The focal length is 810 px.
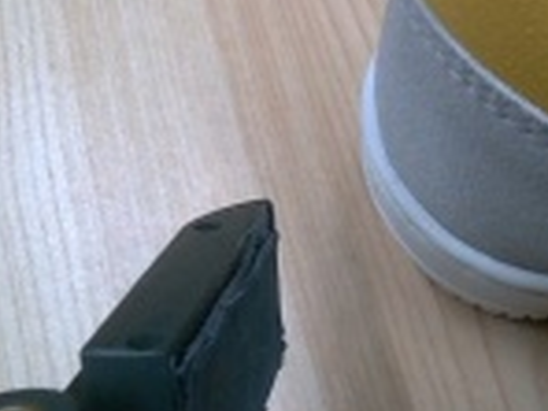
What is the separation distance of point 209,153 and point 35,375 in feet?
0.154

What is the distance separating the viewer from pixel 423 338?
5.17 inches

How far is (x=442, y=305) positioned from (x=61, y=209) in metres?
0.069

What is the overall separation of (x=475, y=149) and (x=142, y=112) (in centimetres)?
7.2

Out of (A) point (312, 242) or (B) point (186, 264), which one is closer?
(B) point (186, 264)

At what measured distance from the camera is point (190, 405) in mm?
70

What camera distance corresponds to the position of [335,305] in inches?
5.36

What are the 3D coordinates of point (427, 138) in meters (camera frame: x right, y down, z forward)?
(0.023, -0.010, 0.116)

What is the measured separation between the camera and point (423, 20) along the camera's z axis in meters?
0.106

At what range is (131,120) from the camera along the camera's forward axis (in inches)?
6.21

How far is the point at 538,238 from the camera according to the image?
113 mm

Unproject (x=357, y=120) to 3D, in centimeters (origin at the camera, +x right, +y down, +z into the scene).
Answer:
(1.6, -1.6, 15.1)

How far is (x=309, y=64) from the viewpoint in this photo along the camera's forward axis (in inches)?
6.20

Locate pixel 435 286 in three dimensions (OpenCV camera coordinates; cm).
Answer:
(2.8, 1.4, 13.5)

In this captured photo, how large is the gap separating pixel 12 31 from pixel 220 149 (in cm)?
5.1

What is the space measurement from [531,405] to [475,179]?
1.55 inches

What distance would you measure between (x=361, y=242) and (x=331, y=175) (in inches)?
0.56

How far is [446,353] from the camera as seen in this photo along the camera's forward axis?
5.10 inches

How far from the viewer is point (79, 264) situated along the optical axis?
147 mm
